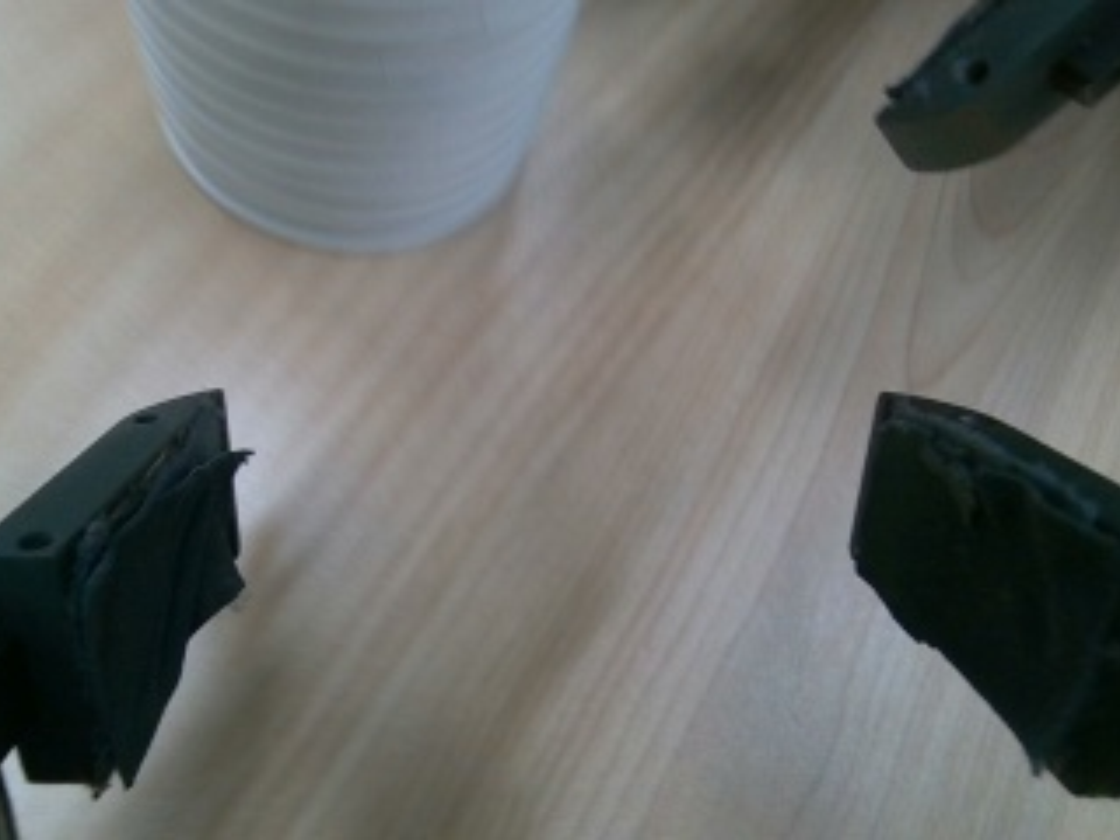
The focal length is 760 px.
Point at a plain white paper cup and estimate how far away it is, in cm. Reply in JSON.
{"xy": [348, 110], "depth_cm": 10.6}
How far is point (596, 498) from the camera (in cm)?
12.9
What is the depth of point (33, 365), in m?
0.12
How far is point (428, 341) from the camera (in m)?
0.13
